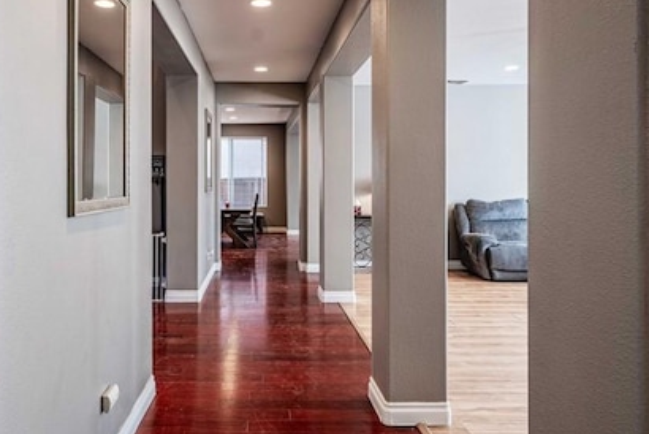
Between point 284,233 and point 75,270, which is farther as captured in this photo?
point 284,233

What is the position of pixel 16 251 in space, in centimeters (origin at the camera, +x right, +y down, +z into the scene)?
(-77, 9, 134)

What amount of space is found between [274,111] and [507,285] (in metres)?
5.42

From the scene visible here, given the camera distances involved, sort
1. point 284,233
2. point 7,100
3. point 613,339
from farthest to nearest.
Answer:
point 284,233
point 7,100
point 613,339

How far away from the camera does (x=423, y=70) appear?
2.76 metres

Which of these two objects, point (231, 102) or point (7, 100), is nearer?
point (7, 100)

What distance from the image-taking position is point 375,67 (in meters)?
3.05

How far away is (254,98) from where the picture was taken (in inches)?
298

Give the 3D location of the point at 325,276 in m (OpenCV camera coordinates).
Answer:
(-0.01, 0.59, 5.78)

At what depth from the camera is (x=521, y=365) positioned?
391 cm

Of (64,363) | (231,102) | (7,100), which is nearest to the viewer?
(7,100)

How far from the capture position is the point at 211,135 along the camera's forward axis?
6.87 meters

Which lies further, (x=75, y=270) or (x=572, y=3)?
(x=75, y=270)

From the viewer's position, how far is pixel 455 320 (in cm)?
511

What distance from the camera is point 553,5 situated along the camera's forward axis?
120 cm

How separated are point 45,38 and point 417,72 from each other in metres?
1.79

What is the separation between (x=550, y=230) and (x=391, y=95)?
162 cm

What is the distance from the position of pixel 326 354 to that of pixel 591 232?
3111 mm

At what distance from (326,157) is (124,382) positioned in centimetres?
360

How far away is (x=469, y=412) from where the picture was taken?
310 centimetres

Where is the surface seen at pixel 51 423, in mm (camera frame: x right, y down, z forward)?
(-802, 605, 1613)

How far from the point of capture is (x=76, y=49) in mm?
1725

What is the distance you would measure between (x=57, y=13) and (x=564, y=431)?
5.61 feet
